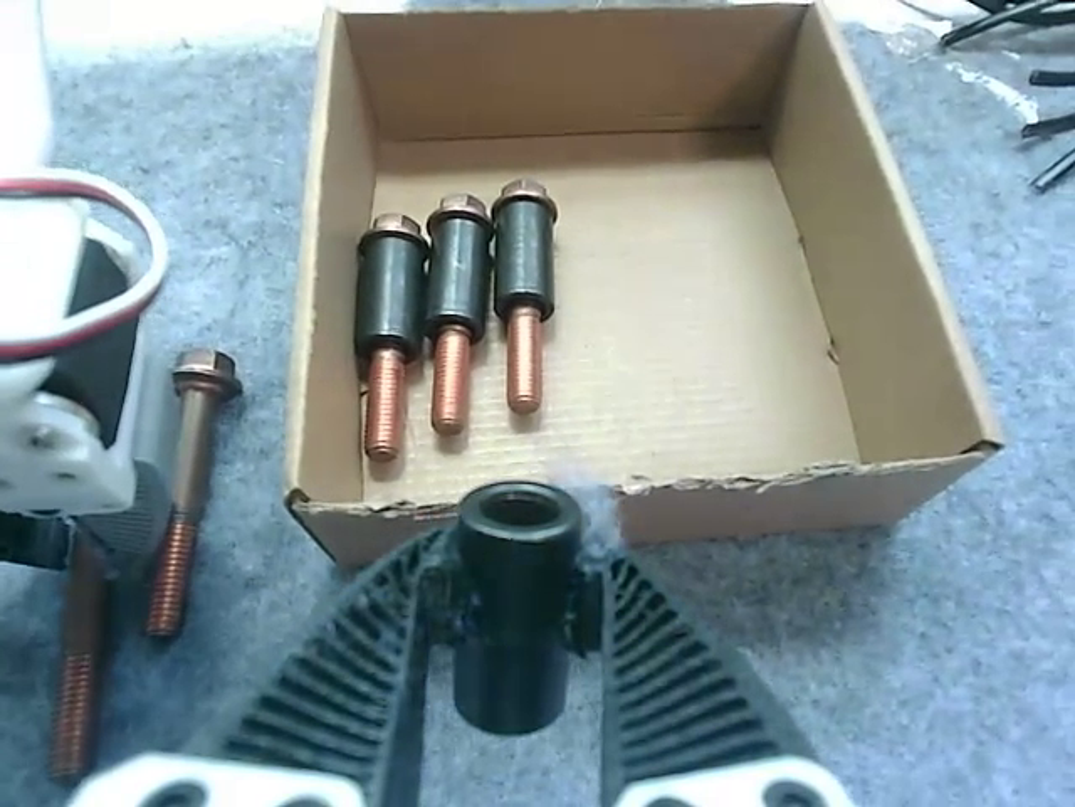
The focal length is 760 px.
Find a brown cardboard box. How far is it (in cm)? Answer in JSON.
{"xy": [760, 365], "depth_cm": 22.9}
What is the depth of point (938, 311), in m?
0.180
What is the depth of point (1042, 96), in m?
0.296
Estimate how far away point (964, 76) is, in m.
0.299
